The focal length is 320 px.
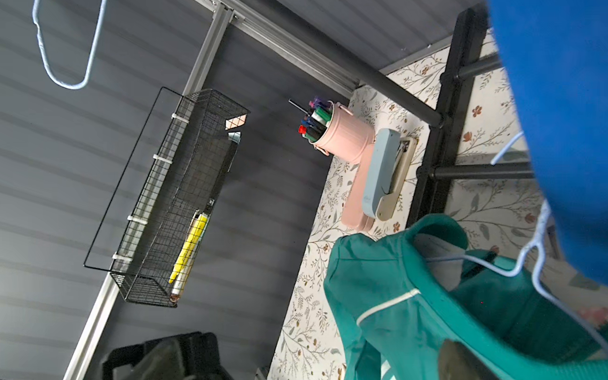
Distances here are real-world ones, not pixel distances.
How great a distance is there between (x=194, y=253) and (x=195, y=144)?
202 mm

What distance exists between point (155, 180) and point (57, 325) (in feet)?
0.992

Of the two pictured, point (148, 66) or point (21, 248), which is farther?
point (148, 66)

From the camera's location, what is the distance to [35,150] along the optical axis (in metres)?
0.595

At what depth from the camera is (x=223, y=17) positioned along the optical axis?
2.338 ft

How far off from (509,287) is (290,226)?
2.063ft

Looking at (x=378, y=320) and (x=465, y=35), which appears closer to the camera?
(x=378, y=320)

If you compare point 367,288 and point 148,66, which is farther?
point 148,66

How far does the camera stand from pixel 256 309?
78.7cm

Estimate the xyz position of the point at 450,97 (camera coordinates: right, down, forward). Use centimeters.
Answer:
(23.0, -13.6, 48.2)

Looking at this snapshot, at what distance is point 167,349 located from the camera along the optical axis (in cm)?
9.1

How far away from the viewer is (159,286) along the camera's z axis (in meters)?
0.627

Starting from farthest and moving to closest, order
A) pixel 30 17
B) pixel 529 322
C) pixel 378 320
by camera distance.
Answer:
1. pixel 30 17
2. pixel 378 320
3. pixel 529 322

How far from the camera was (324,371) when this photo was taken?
1.890ft

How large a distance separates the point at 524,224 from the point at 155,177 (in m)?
0.643

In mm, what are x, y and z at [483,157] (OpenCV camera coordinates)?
(254, -44, 435)

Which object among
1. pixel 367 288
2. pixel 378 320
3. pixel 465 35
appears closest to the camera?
pixel 378 320

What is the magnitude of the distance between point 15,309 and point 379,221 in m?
0.669

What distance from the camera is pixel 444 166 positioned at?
0.448 meters

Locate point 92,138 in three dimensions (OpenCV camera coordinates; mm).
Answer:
(-413, -95, 633)

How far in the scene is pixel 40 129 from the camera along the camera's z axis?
597 mm

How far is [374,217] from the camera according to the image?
1.835 feet

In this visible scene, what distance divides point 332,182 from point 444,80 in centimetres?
35.2
